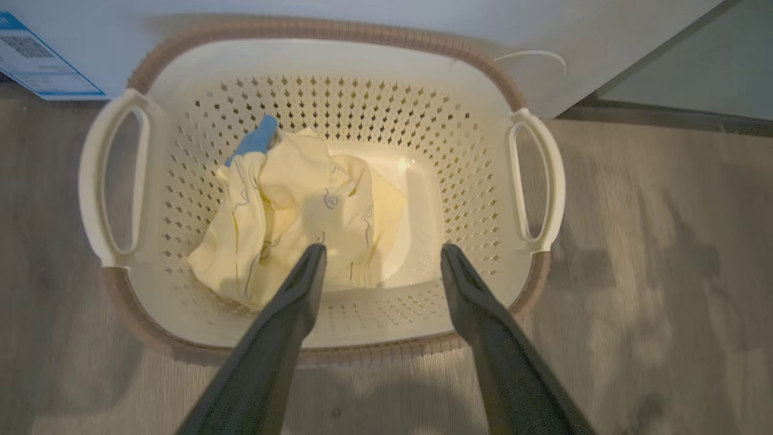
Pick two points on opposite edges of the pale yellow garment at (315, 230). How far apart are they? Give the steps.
Physical size ≈ 17.7 cm
Opposite edges: (225, 199), (388, 255)
Size in the image = √((388 - 225)² + (255 - 199)²) = 172 px
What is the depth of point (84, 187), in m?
0.16
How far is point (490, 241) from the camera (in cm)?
26.4
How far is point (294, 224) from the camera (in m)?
0.27
